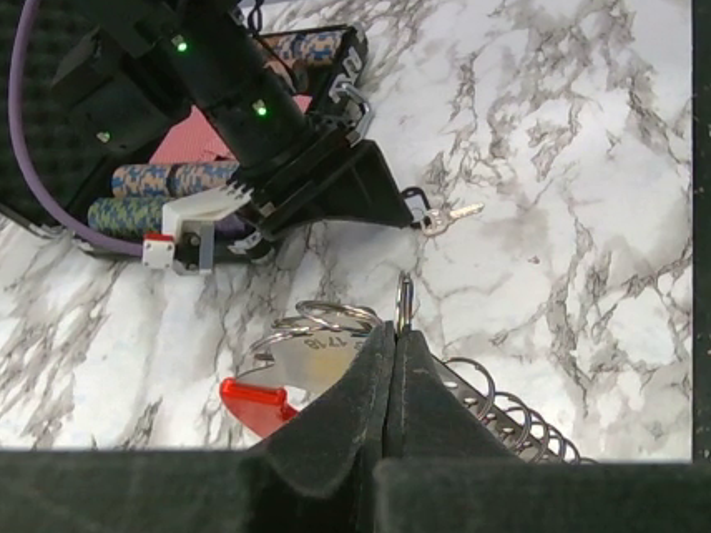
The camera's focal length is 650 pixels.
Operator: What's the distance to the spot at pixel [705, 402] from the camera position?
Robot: Estimated at 14.2 in.
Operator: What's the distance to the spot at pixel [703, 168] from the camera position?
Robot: Estimated at 18.1 in.
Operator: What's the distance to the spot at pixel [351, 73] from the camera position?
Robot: Estimated at 25.7 in.
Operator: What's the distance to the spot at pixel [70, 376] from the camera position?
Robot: Estimated at 22.2 in.
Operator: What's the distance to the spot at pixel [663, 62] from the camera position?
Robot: Estimated at 21.3 in.
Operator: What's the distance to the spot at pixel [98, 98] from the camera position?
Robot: Estimated at 16.9 in.
